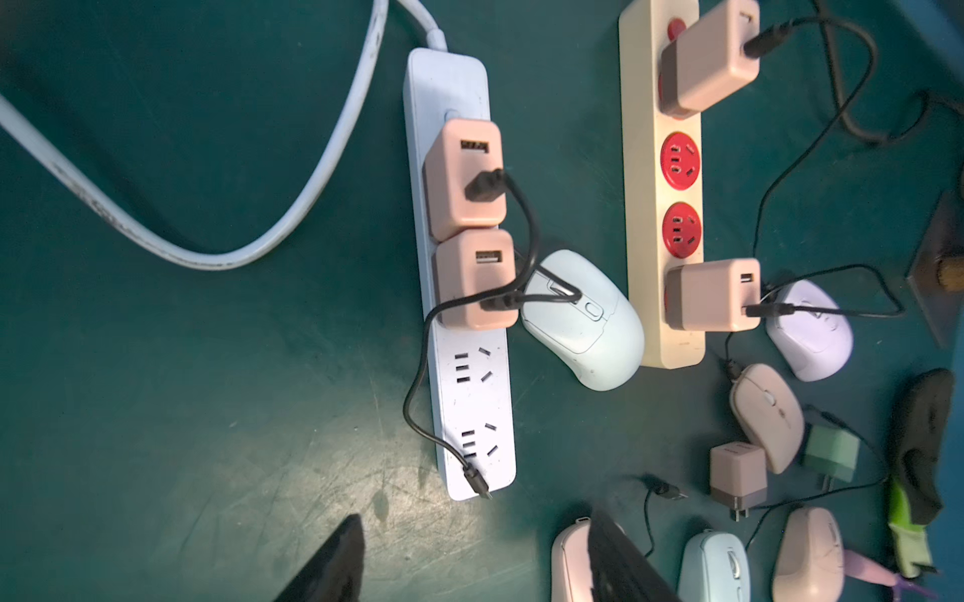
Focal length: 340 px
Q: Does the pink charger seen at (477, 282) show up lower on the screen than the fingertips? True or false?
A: False
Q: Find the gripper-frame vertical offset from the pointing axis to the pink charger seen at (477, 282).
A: 0.040 m up
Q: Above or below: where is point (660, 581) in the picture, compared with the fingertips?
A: Below
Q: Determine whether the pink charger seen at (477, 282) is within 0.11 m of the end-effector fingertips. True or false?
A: True
